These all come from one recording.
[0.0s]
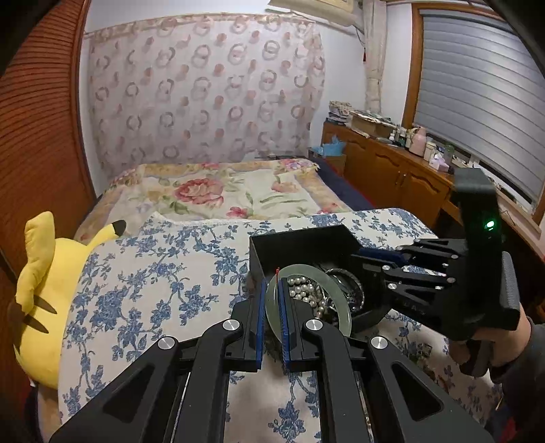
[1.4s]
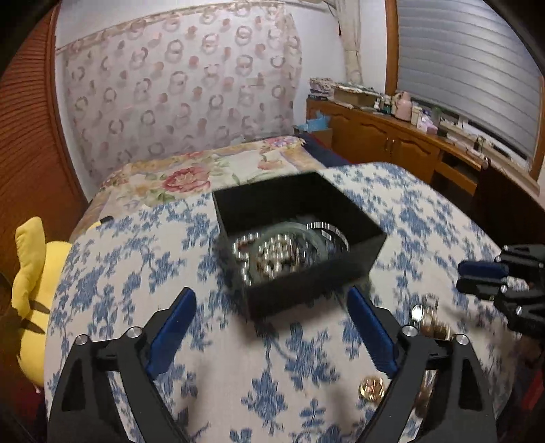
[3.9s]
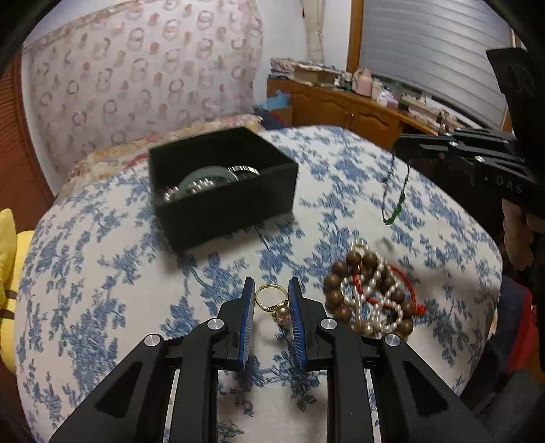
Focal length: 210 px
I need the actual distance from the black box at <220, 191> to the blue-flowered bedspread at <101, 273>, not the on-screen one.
Approx. 14.5 cm.
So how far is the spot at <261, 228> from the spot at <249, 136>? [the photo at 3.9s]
Approx. 12.6 cm.
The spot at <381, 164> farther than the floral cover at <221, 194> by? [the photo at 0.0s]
Approx. 45.2 cm.
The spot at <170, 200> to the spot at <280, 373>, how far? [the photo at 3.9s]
Approx. 14.1 cm.
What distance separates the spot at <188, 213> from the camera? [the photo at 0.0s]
Approx. 83.7 cm.
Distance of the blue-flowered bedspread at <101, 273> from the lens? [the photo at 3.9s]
Approx. 15.1 cm.
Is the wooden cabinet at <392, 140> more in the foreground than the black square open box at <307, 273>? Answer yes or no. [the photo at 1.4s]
No.
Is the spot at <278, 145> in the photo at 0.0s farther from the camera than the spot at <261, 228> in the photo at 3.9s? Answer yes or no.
Yes.
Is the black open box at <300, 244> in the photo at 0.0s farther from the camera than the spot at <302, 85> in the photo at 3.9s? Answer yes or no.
No.
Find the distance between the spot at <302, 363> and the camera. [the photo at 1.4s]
Approx. 13.7 cm.
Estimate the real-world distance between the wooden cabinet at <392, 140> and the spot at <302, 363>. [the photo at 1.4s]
Approx. 155.0 cm.
